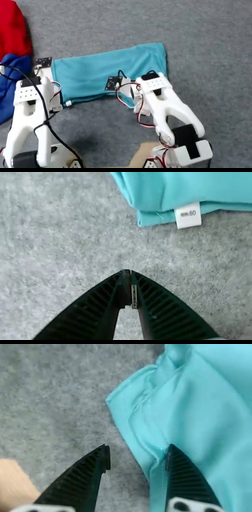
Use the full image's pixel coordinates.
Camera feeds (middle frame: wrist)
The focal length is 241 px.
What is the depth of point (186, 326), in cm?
8.8
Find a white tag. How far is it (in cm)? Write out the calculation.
Location: (188, 216)
Edge pixels: (175, 218), (200, 213)
Size in the image = sqrt((200 - 175)**2 + (218 - 213)**2) = 25 px
Real size ~ 1.5 cm
Depth = focal length * real size / size in the image = 241 * 1.5 / 25 = 14.5 cm
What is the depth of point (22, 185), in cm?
14.5
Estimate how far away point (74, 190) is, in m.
0.146
